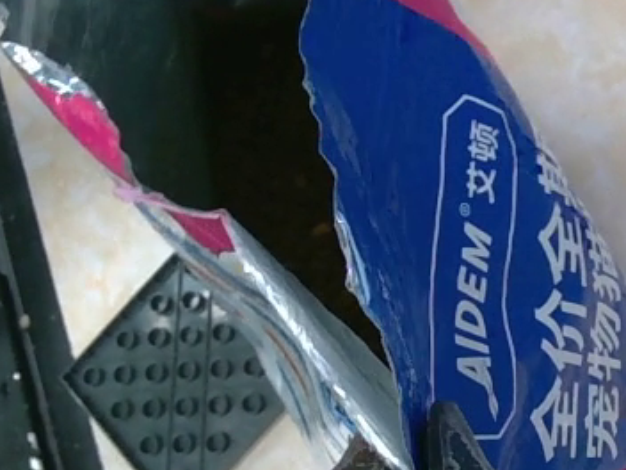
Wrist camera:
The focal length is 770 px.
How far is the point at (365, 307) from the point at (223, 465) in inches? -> Best guess: 14.6 in.
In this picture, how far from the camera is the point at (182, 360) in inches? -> It's about 19.6 in away.
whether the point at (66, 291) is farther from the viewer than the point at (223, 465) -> Yes.
